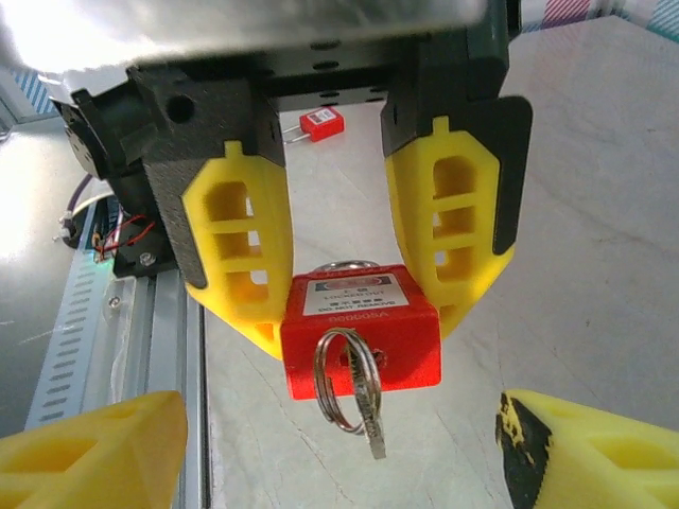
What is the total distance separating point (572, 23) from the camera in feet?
2.326

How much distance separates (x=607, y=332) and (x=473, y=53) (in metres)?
0.301

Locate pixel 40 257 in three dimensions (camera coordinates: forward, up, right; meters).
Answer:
(0.431, -0.001, -0.306)

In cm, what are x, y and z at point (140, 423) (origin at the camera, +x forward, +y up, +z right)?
(7.5, -3.0, -3.5)

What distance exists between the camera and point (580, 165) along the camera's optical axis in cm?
44.1

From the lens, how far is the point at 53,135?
61.1 centimetres

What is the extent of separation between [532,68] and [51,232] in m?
0.664

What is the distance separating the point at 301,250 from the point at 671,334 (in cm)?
30.0

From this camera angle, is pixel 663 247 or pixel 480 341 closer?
pixel 480 341

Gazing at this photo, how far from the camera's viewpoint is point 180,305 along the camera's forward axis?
36.7 centimetres

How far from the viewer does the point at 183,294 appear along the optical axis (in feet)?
1.237

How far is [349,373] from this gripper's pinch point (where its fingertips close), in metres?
0.010

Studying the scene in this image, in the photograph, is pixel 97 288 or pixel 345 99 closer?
pixel 345 99

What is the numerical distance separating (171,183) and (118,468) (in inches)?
2.24

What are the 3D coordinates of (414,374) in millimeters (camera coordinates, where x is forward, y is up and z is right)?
(101, -29, 19)

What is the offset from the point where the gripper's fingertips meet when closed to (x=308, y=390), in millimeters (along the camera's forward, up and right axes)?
(9, 2, -8)

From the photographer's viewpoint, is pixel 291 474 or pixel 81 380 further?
pixel 81 380

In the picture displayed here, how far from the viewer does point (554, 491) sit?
0.071 m

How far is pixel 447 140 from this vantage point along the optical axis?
9.2 centimetres

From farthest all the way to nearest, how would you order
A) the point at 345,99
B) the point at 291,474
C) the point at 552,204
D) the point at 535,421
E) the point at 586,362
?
the point at 552,204 → the point at 586,362 → the point at 291,474 → the point at 345,99 → the point at 535,421

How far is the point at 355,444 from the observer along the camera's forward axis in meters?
0.274

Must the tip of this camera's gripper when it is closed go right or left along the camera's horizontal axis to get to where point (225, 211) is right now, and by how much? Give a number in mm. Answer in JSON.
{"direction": "left", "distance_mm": 28}

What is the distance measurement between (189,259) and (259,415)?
0.222 meters

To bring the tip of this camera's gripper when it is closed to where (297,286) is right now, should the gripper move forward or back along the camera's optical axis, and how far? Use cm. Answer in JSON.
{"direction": "forward", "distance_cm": 3.4}

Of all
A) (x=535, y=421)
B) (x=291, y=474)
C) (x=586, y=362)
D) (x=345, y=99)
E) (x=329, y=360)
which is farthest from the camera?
(x=586, y=362)

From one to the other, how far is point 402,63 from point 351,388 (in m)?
0.079

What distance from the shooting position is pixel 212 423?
0.960 ft
